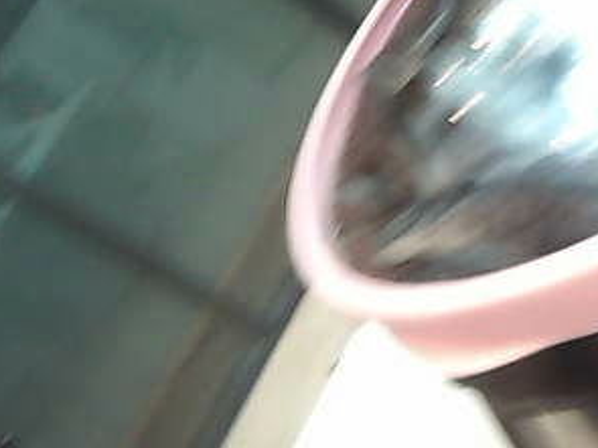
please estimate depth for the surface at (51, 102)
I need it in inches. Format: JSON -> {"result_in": 113.9}
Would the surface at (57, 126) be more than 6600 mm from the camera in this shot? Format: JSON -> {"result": false}
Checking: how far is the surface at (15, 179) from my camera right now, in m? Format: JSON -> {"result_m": 2.861}
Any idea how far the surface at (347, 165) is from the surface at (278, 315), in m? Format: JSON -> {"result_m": 2.861}
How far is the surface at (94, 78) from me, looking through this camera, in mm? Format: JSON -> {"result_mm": 2931}
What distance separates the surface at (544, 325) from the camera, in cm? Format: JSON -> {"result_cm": 15.4}
